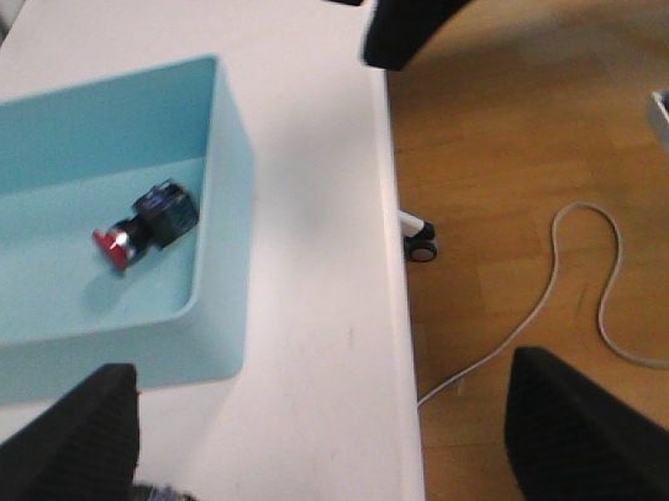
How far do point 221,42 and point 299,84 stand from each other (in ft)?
0.383

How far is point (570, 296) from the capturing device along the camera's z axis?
1.026 meters

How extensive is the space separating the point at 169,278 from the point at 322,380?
0.144m

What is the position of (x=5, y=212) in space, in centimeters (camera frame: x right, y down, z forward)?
(-28.1, -3.3, 52.3)

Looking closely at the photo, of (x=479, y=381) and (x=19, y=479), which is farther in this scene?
(x=479, y=381)

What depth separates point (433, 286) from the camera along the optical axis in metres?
1.102

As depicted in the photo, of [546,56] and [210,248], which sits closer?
[210,248]

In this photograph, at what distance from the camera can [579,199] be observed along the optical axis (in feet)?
3.688

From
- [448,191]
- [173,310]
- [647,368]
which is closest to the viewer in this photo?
[173,310]

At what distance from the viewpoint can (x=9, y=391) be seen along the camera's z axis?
40.6cm

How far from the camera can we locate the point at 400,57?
0.783ft

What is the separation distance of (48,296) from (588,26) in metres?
1.346

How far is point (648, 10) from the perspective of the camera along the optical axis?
4.475 feet

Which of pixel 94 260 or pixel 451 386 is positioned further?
pixel 451 386

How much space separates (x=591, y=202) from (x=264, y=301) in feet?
2.864

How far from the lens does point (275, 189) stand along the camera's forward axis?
0.482m

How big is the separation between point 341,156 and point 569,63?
1048 millimetres

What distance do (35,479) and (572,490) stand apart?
0.228 feet

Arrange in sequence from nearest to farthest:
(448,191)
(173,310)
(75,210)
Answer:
(173,310), (75,210), (448,191)

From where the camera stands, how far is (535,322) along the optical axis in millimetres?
1016

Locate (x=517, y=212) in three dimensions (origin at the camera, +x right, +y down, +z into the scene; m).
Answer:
(0.347, -0.071, 1.142)

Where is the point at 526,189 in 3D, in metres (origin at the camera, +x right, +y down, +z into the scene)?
(0.372, -0.119, 1.168)

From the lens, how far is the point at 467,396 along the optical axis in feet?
3.269
